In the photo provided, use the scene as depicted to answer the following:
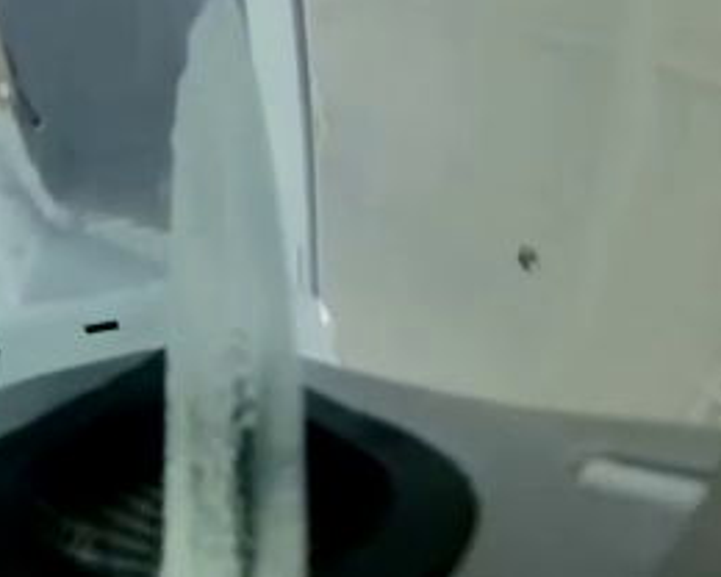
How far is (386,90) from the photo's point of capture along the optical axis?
14.239 feet

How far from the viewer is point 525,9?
273.8 cm

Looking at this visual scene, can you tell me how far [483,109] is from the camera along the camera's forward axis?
3508 millimetres

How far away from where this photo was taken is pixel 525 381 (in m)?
3.960

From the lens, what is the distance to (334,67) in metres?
4.825

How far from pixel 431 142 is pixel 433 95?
1.548ft

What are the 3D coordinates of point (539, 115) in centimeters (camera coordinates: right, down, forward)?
(140.0, -117.2, 311.7)

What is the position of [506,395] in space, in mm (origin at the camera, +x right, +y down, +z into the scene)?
(1233, 913, 3901)

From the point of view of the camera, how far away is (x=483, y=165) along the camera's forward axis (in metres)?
3.777

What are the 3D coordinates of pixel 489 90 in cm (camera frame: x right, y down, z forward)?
(114.2, -151.5, 336.9)

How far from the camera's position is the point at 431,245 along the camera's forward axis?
477.8 centimetres

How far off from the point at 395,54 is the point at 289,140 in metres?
4.367

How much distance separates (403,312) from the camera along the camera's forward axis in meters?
4.468

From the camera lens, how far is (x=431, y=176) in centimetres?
437.7
